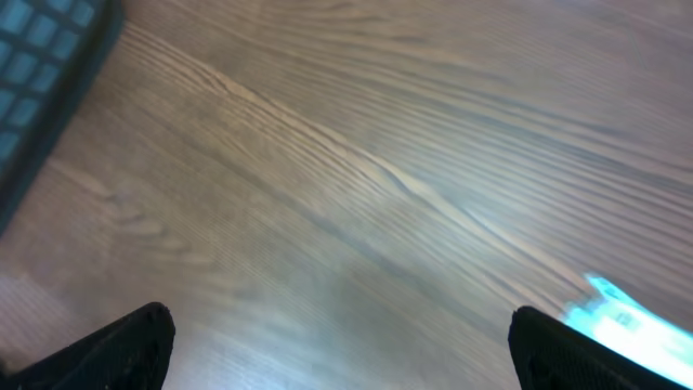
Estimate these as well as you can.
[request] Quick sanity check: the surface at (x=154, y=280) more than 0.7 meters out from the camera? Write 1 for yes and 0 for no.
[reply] 0
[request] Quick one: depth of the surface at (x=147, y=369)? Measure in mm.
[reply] 84
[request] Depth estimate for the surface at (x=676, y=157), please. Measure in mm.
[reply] 280
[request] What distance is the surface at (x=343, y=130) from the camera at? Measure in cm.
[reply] 32.7
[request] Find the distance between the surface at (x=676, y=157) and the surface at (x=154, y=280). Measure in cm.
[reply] 47.0
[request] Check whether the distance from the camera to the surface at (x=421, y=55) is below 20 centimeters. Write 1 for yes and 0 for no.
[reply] 0
